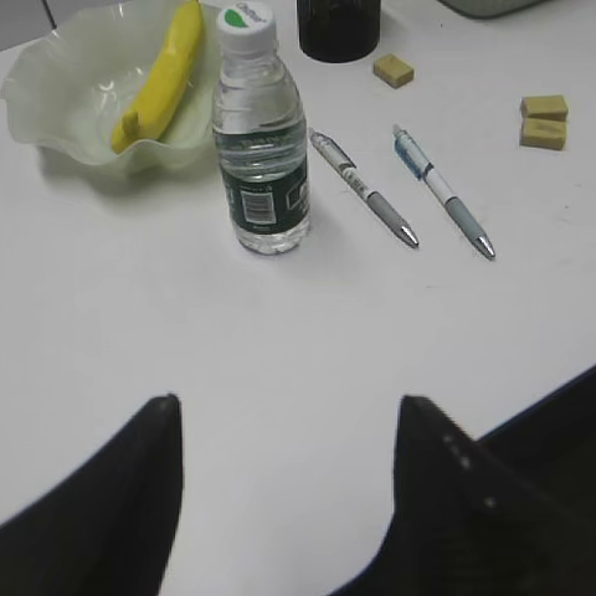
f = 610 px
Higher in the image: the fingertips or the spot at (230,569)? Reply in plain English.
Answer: In the image, the fingertips appear higher than the spot at (230,569).
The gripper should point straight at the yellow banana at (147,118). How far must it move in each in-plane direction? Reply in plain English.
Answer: About 0.105 meters left and 0.014 meters up.
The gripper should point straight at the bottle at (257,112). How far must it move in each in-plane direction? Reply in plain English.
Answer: About 0.013 meters left and 0.034 meters up.
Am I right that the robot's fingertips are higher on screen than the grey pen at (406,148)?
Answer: No.
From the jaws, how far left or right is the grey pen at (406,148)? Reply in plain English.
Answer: For the grey pen at (406,148): 0.101 meters right.
